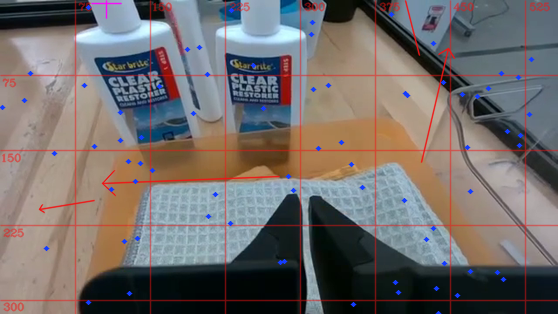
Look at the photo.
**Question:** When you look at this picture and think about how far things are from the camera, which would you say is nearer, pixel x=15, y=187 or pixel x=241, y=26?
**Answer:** pixel x=241, y=26

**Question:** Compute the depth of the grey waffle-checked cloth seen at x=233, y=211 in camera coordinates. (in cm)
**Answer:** 18.8

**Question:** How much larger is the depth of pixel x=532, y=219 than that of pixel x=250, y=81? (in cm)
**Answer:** 5.4

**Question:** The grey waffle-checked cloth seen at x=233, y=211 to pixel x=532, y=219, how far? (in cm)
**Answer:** 29.1

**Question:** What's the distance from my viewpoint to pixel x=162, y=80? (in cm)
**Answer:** 22.4

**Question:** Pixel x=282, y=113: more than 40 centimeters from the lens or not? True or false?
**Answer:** false

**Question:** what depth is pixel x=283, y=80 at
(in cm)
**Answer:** 21.8

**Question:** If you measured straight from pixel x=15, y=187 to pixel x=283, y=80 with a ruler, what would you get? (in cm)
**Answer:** 29.4

